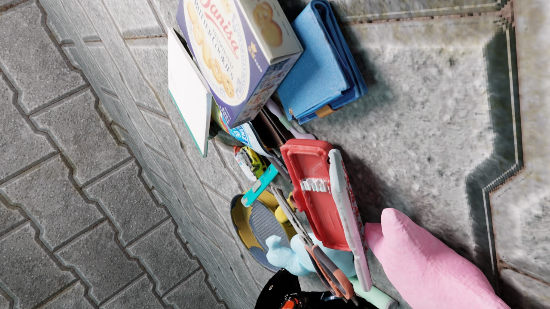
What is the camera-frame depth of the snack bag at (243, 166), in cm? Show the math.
Edge pixels: (233, 146), (255, 181)
Physical span parallel to the image plane ≈ 8.3 cm
Apparent span = sqrt((255 - 233)^2 + (181 - 146)^2) = 41 px
Focal length ≈ 390 px
Depth = focal length * physical span / apparent span = 390 * 8.3 / 41 = 79.0 cm
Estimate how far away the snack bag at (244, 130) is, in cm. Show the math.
Edge pixels: (211, 112), (274, 153)
Physical span parallel to the image plane ≈ 12.4 cm
Apparent span = sqrt((274 - 211)^2 + (153 - 112)^2) = 75 px
Depth = focal length * physical span / apparent span = 390 * 12.4 / 75 = 64.5 cm
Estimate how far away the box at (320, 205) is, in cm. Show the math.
Edge pixels: (317, 139), (363, 290)
Physical span parallel to the image plane ≈ 21.4 cm
Apparent span = sqrt((363 - 317)^2 + (290 - 139)^2) = 158 px
Depth = focal length * physical span / apparent span = 390 * 21.4 / 158 = 52.8 cm
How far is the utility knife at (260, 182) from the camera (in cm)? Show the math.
Edge pixels: (275, 167), (243, 204)
Physical span parallel to the image plane ≈ 8.9 cm
Apparent span = sqrt((275 - 243)^2 + (204 - 167)^2) = 49 px
Depth = focal length * physical span / apparent span = 390 * 8.9 / 49 = 70.8 cm
